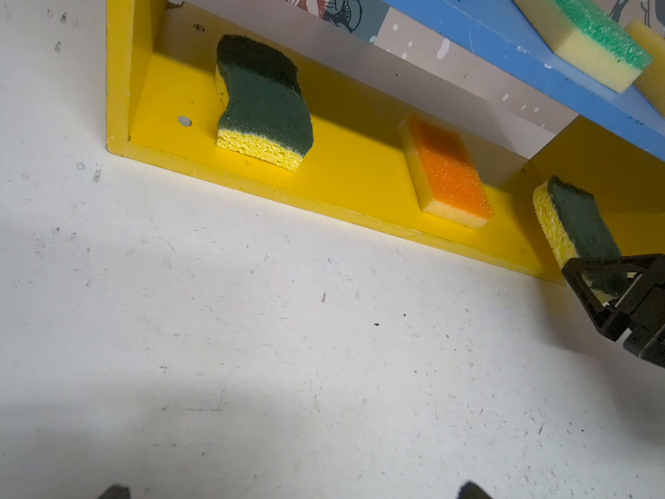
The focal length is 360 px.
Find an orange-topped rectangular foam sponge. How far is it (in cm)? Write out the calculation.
Pixel: (443, 172)
Opposite edges: (421, 119), (462, 224)
Apparent span = √((462 − 421)² + (224 − 119)²) = 113 px
Actual span ≈ 11.4 cm
Distance from the camera = focal length × actual span / apparent span = 360 × 11.4 / 113 = 36.3 cm
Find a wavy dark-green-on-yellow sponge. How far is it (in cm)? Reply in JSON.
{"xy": [266, 130], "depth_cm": 25.3}
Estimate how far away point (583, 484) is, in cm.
25.8
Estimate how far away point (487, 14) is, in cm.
19.6
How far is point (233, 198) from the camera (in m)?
0.26
